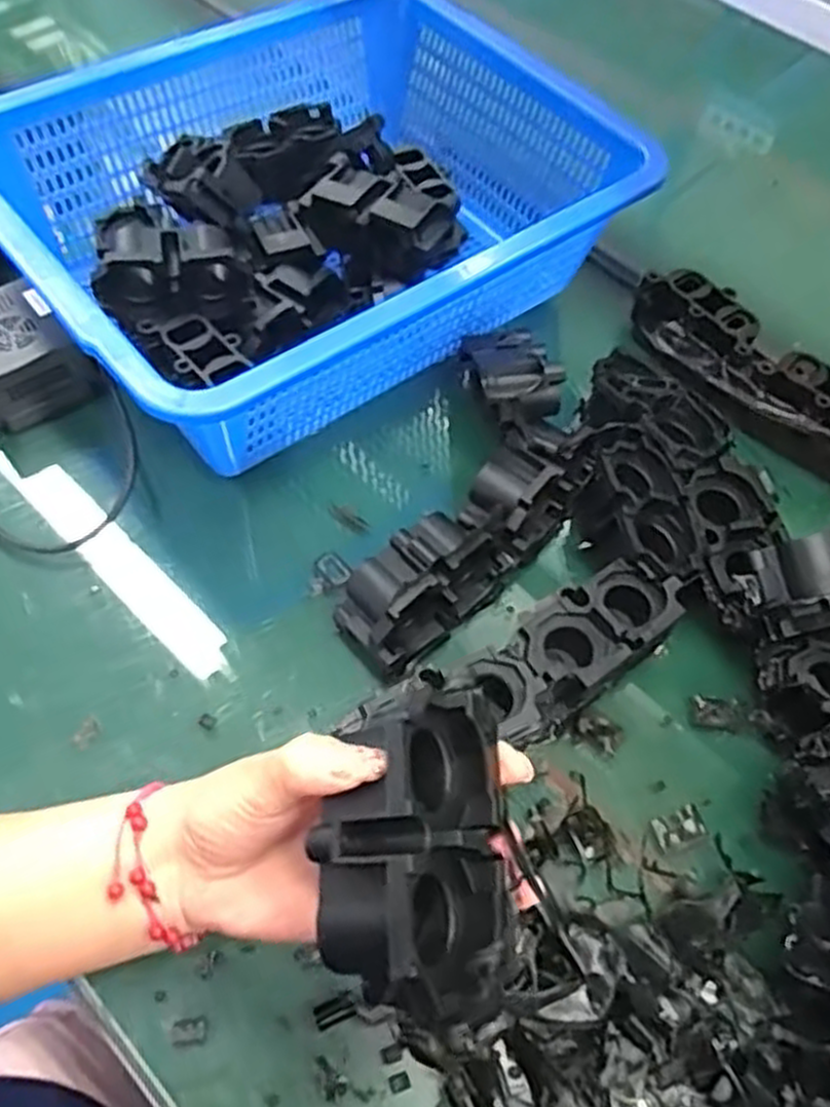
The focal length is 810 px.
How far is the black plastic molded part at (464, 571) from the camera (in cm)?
48.6
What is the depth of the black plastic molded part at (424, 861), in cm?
26.7
